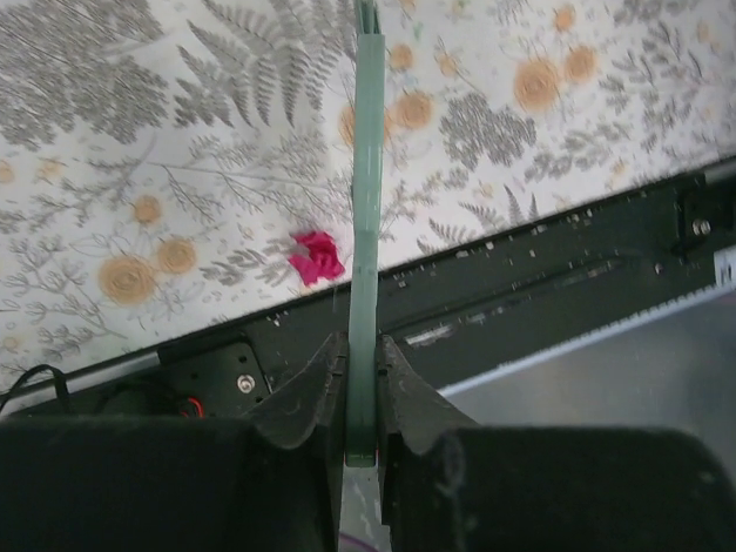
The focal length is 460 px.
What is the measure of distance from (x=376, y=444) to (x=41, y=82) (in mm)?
334

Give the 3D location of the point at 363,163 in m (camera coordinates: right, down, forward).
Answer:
(-0.002, -0.037, 0.153)

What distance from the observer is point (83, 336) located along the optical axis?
34.6 cm

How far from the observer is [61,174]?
12.45 inches

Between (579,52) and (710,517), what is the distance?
425 millimetres

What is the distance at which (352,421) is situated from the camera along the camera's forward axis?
11.5 centimetres

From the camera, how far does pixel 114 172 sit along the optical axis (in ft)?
1.060

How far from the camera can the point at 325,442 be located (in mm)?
76

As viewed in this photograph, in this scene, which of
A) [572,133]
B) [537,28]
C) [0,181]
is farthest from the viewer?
[572,133]

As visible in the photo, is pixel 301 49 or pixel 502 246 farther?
pixel 502 246

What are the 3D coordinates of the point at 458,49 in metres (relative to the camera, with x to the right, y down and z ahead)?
(0.070, -0.174, 0.353)

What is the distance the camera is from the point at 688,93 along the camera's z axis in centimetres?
40.5

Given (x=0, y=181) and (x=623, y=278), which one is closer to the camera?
(x=0, y=181)

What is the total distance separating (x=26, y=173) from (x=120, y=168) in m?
0.060

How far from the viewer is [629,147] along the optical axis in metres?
0.406

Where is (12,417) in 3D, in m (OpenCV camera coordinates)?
(-0.275, 0.110, 0.348)

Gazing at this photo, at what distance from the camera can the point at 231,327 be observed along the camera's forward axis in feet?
1.213

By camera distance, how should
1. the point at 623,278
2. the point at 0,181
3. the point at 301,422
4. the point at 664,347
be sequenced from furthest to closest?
1. the point at 664,347
2. the point at 623,278
3. the point at 0,181
4. the point at 301,422

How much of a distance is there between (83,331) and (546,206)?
39.3cm

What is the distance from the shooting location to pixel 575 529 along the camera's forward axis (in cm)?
2.9

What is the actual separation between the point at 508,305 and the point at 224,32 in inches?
12.48

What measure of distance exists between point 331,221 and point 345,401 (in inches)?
10.23

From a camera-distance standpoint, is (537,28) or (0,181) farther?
(537,28)
